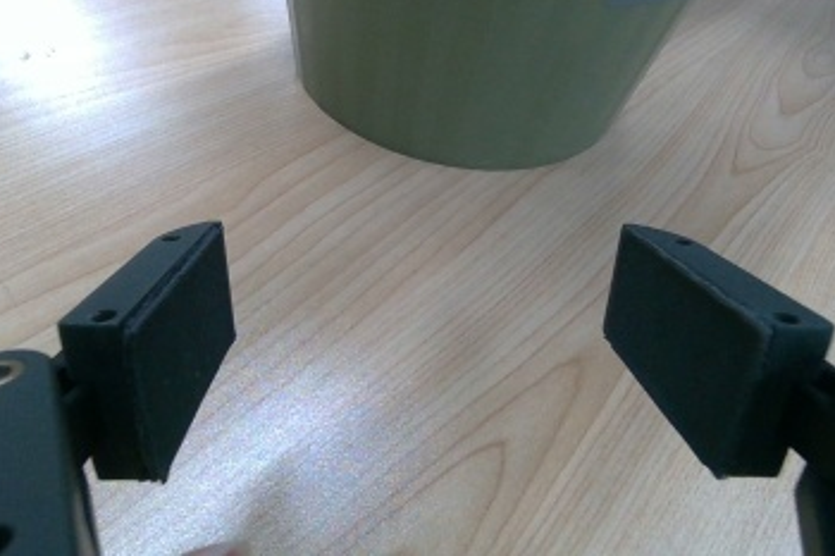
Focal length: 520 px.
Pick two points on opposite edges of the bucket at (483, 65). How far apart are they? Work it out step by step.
Physical size ~ 14.7 cm
Opposite edges: (299, 76), (642, 76)
Size in the image = 642 - 299 = 343 px
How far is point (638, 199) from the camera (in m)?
0.216
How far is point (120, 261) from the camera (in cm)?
17.0
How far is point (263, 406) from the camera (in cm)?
14.5
